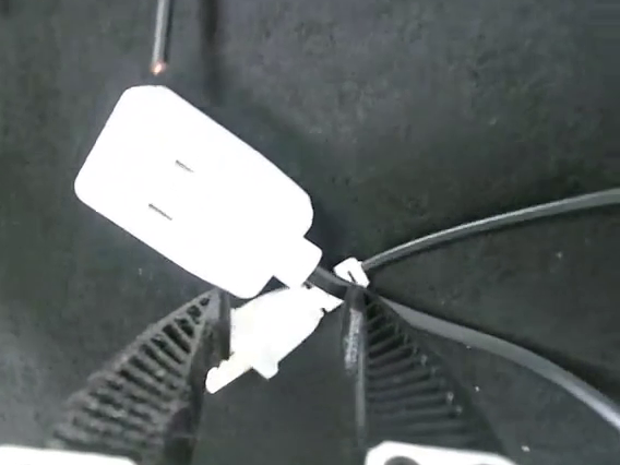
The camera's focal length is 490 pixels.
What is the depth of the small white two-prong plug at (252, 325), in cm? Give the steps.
Actual span ≈ 1.8 cm
Edge pixels: (235, 309), (285, 356)
Apparent span = √((285 - 235)² + (356 - 309)²) = 69 px
Distance from the camera = focal length × actual span / apparent span = 490 × 1.8 / 69 = 12.8 cm
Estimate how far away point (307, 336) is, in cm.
13.3
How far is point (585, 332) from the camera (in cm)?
12.3
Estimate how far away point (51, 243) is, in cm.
13.9
